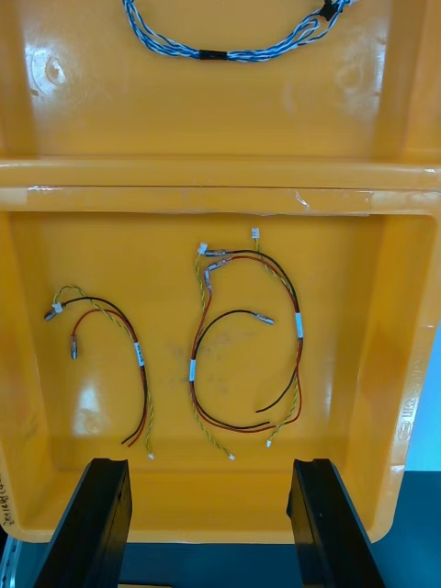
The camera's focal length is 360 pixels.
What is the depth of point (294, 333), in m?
0.323
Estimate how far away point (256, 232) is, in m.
0.291
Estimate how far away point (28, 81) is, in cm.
25.5
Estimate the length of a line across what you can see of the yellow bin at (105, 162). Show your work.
Physical size: about 38.9 cm
Edges: (220, 62), (220, 541)
Apparent size = 541 - 62 = 479 px
